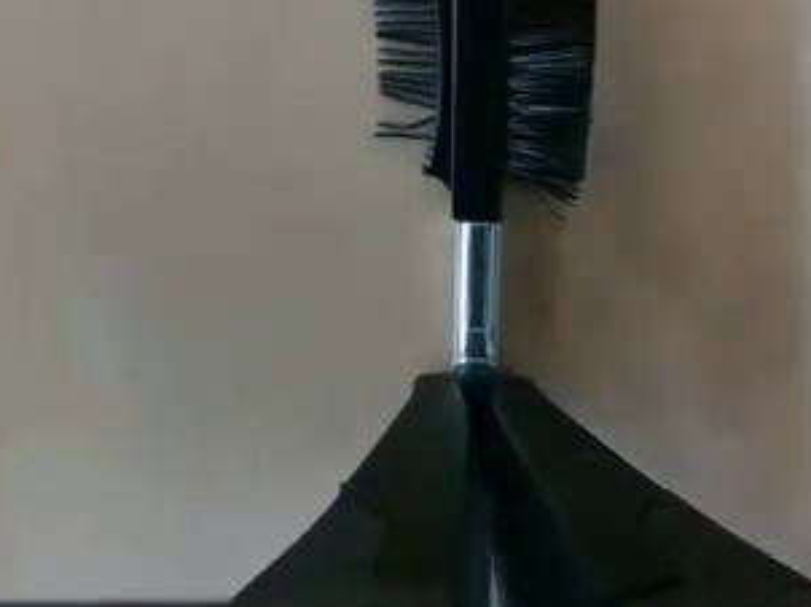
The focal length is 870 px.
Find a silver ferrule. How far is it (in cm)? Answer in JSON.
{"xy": [473, 235], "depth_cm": 9.7}
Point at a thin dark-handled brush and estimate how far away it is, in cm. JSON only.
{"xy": [487, 22], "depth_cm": 9.0}
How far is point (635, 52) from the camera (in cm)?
9.8
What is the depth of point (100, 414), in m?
0.102
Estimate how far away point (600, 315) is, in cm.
10.4
